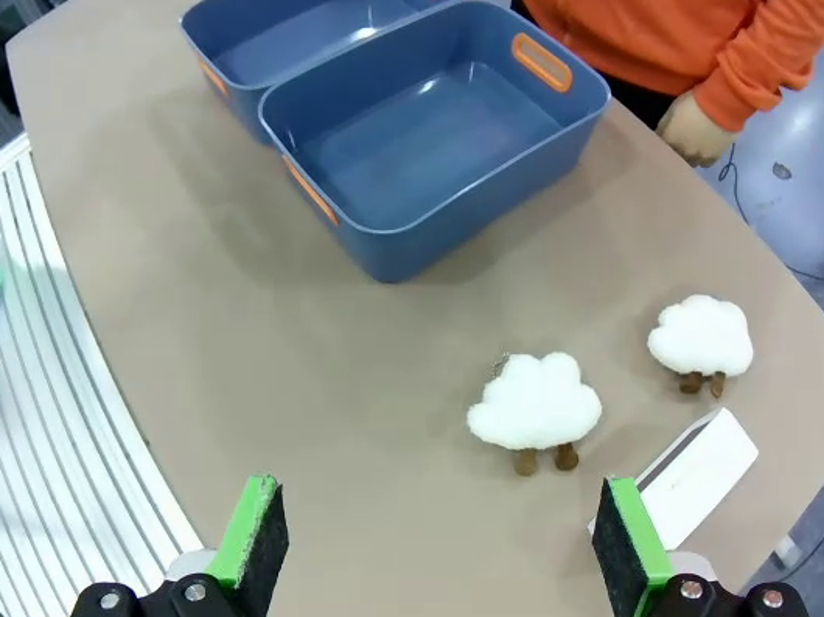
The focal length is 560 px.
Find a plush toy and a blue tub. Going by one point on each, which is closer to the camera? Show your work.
Plush toy: at (538, 406), depth ≈ 41.8 cm
Blue tub: at (425, 131), depth ≈ 55.3 cm
Comparison: 41.8 < 55.3
Closer to the camera: plush toy
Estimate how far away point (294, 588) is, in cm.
40.1
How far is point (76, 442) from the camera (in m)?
0.580
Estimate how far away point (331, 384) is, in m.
0.461
